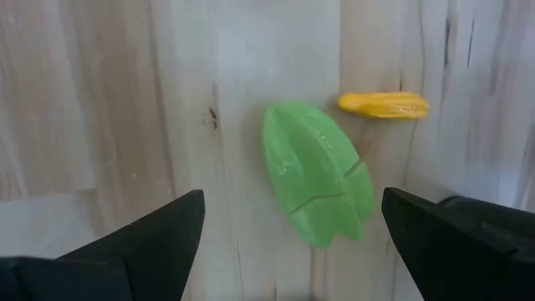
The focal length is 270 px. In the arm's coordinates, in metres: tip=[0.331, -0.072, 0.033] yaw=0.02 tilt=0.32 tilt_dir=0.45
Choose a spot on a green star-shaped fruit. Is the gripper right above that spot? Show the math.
Green star-shaped fruit: pixel (318, 170)
Spot straight below the gripper: (278, 182)
Gap right in the picture ≈ 0.018 m
Gap up in the picture ≈ 0.005 m
Picture right, in the arm's axes = (cos(yaw), sin(yaw)) = (cos(0.02), sin(0.02)) = (1.000, 0.020)
Picture up, in the arm's axes = (-sin(yaw), cos(yaw)) = (-0.020, 1.000)
Move = gap right · picture right + gap up · picture up = 0.018 · (1.000, 0.020) + 0.005 · (-0.020, 1.000) = (0.018, 0.005) m
New position = tip + move = (0.331, -0.072) + (0.018, 0.005) = (0.349, -0.067) m
Length of the move = √(0.018² + 0.005²) = 0.019 m
Lined up (within 0.02 m)? 0.019 < 0.02, so yes
